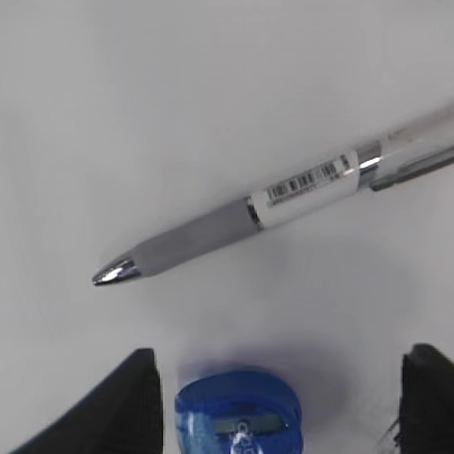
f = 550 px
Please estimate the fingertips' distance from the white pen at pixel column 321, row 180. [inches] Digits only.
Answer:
2.4
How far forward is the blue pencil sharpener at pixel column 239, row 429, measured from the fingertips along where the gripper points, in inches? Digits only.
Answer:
1.2
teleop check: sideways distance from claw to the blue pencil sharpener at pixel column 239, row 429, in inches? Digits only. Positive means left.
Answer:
0.5
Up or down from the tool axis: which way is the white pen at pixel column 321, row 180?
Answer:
up
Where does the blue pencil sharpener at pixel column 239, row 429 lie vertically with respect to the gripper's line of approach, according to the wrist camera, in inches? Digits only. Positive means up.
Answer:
-1.9
